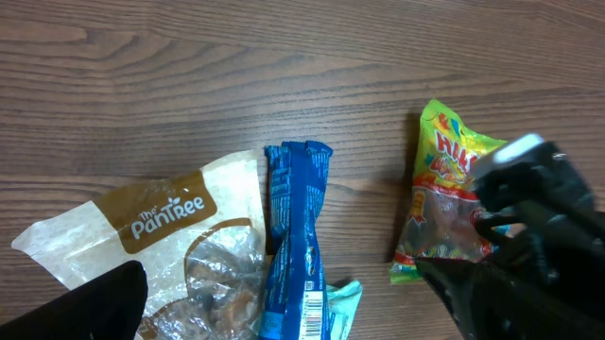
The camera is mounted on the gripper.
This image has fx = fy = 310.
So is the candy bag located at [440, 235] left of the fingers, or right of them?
Right, as far as I can tell.
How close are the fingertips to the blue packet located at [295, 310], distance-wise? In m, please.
About 0.132 m straight-line.
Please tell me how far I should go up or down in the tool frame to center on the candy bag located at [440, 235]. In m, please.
The up/down move of the end effector in its own frame that lines it up with the candy bag located at [440, 235] is 0.101 m down.
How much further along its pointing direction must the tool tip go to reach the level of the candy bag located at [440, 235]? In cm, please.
The candy bag located at [440, 235] is 15.2 cm ahead.
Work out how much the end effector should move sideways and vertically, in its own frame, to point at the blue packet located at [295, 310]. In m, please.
The sideways and vertical offset from the gripper's axis to the blue packet located at [295, 310] is 0.005 m to the left and 0.107 m down.
